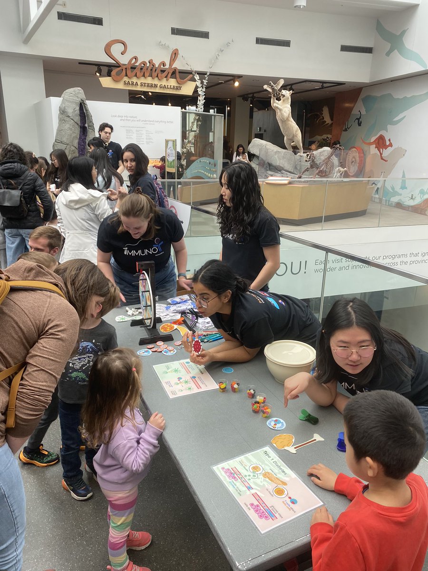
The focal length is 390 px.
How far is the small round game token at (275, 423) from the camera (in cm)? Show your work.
Endpoints: (266, 423), (286, 425)
Real size ≈ 6.6 cm
Size in pixels = √((286 - 266)² + (425 - 423)²) = 20 px
Distance = focal length · real size / size in pixels = 390 · 6.6 / 20 = 128.7 cm
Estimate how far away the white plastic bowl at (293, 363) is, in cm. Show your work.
Endpoints: (264, 354), (315, 354)
Real size ≈ 21.0 cm
Size in pixels = 315 - 264 = 51 px
Distance = focal length · real size / size in pixels = 390 · 21.0 / 51 = 160.6 cm
